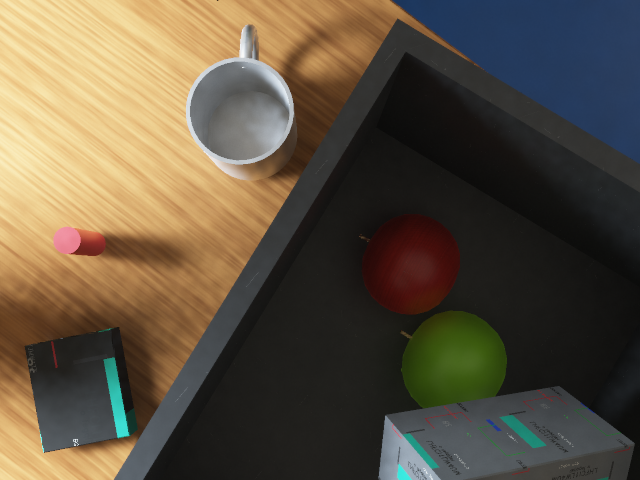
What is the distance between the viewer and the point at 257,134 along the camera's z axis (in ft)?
2.092

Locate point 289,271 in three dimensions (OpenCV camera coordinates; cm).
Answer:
(-2.6, 2.6, 63.3)

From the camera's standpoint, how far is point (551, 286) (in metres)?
0.633

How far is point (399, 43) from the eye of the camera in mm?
423

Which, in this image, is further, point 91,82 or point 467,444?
point 91,82

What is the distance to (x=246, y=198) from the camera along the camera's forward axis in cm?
63.9

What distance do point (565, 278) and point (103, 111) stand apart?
41.4 centimetres

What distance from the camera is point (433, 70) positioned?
1.396 ft

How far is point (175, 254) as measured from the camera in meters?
0.637

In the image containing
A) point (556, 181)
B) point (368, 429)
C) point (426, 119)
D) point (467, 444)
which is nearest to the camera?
point (467, 444)

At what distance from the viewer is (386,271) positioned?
0.562 metres

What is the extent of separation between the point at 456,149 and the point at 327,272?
0.153 metres

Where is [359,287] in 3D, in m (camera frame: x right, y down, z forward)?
(0.033, 0.040, 0.633)

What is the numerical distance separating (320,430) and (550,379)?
196 mm

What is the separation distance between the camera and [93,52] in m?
0.645

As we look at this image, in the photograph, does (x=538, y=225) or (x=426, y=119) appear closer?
(x=426, y=119)

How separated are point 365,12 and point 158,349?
33.5 centimetres

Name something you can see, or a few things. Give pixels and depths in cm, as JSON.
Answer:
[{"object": "mug", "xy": [243, 114], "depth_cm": 63.8}]
